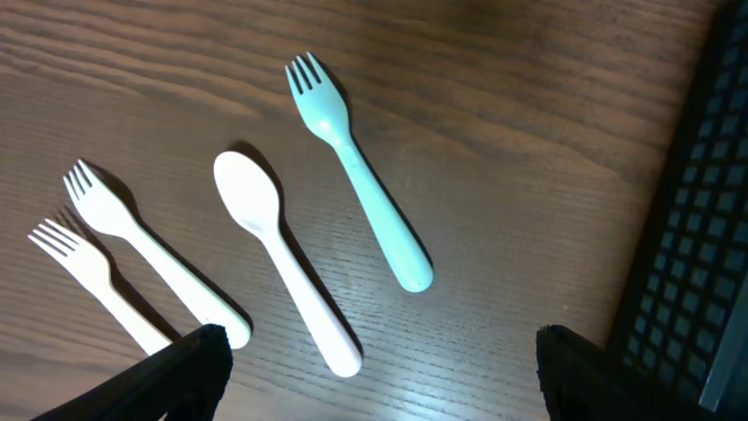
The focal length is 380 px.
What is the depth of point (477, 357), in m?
0.244
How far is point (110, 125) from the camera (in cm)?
23.9
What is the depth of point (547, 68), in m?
0.221
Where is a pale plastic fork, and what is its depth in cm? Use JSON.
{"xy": [323, 110], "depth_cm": 22.2}
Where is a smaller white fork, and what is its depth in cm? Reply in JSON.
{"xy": [71, 250], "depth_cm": 24.8}
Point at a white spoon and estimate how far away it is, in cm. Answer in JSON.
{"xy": [246, 185], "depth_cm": 23.1}
